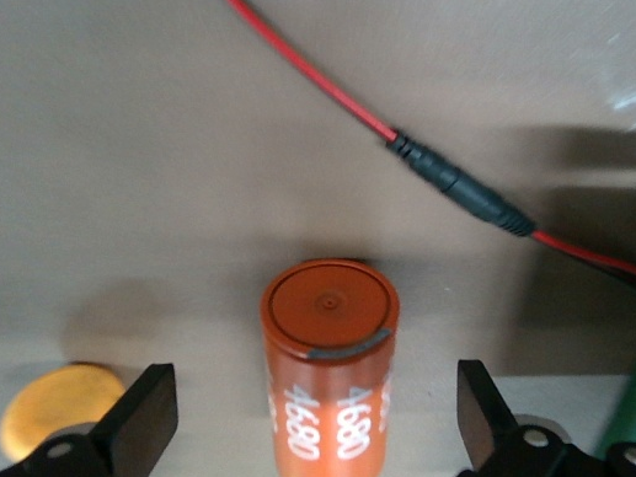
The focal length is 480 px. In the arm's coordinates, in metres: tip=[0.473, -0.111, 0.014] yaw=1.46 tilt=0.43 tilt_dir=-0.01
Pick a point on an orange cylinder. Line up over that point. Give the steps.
Orange cylinder: pixel (327, 379)
Spot straight below the gripper: (319, 372)
Gap right in the image ≈ 0.004 m
Gap up in the image ≈ 0.019 m
Image right, in the arm's axes = (cos(yaw), sin(yaw)) = (cos(1.46), sin(1.46)) = (0.111, 0.994)
Image up, in the arm's axes = (-sin(yaw), cos(yaw)) = (-0.994, 0.111)
Move = gap right × image right + gap up × image up = 0.004 × (0.111, 0.994) + 0.019 × (-0.994, 0.111) = (-0.018, 0.006) m
Goal = tip + move = (0.473, -0.111) + (-0.018, 0.006) = (0.455, -0.105) m
Length of the move = √((-0.018)² + 0.006²) = 0.019 m
Already lined up (within 0.02 m)? 0.019 < 0.02, so yes
